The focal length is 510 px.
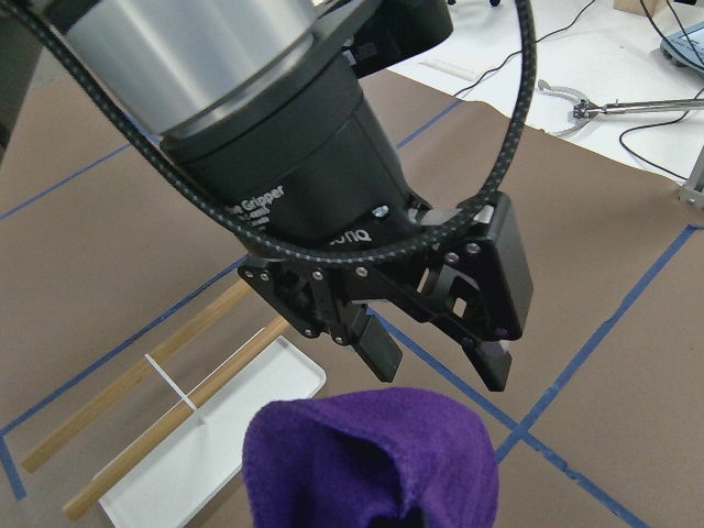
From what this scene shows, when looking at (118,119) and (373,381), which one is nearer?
(118,119)

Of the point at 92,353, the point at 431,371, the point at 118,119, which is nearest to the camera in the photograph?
the point at 118,119

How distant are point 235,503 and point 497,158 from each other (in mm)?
438

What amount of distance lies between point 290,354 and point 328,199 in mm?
423

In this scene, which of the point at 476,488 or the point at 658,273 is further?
the point at 658,273

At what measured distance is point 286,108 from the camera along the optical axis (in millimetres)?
171

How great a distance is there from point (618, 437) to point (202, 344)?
1.497ft

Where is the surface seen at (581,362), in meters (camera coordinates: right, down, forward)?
(0.235, 0.103, 0.524)

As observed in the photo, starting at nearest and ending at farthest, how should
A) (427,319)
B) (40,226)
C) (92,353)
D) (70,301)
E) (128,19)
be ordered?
1. (128,19)
2. (427,319)
3. (92,353)
4. (70,301)
5. (40,226)

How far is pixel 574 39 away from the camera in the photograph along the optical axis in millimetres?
1118

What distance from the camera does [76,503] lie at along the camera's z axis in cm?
41.1

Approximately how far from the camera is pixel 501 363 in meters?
0.250

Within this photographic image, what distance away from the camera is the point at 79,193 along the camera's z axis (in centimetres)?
86.4

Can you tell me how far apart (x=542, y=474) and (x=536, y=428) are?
0.043 metres

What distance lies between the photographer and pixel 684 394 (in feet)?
1.597

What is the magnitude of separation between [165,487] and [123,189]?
0.525 metres

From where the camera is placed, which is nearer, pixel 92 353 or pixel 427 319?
pixel 427 319

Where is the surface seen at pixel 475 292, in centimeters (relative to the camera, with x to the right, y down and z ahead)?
(5.5, 1.3, 22.7)

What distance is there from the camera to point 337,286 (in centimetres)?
23.0

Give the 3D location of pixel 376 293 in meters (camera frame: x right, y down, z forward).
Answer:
(0.010, 0.014, 0.224)

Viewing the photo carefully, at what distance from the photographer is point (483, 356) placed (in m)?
0.240

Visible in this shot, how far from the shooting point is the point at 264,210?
18.9 cm

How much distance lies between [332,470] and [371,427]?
21 mm
